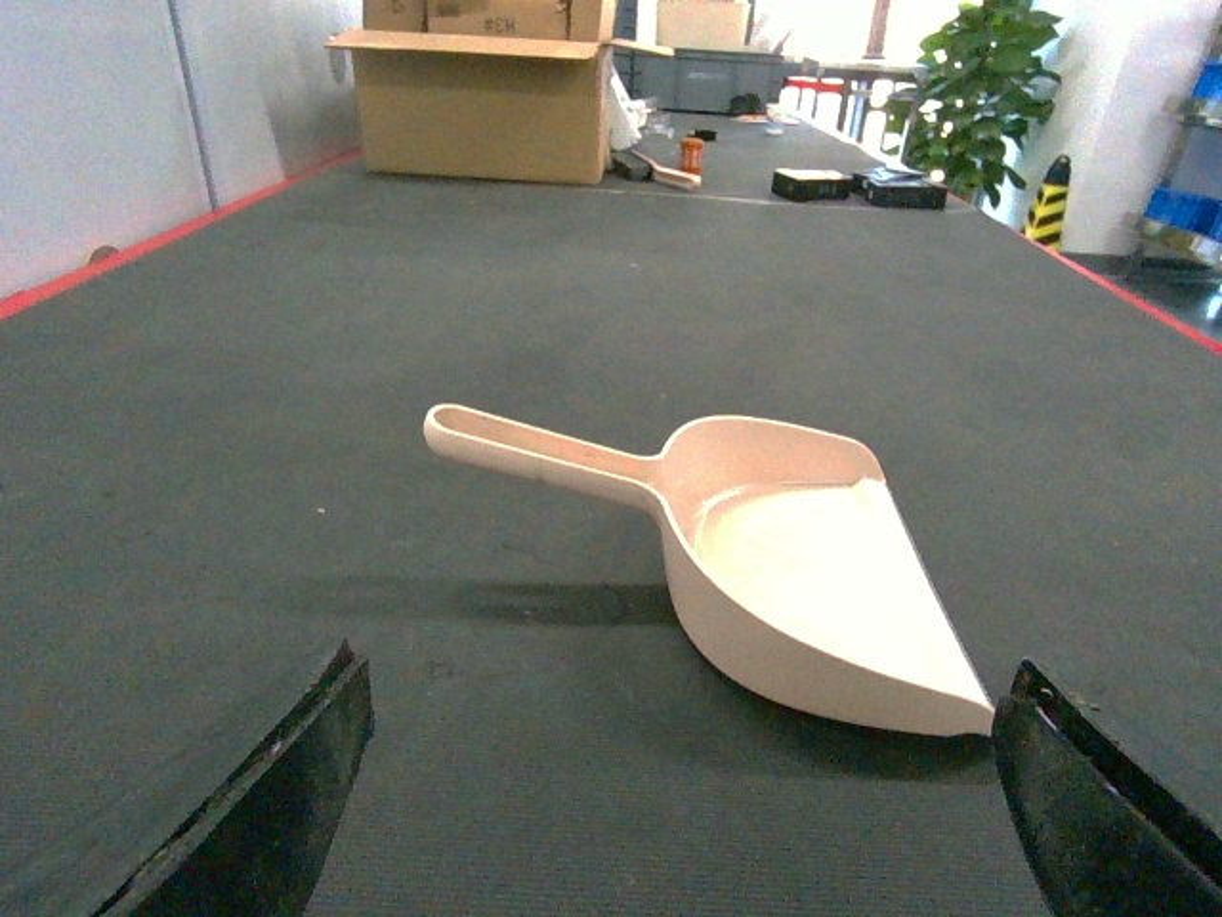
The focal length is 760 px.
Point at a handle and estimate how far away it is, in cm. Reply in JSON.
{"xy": [464, 434], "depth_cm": 39.8}
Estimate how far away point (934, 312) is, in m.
0.880
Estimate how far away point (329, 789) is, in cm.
9.0
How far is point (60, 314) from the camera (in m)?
0.762
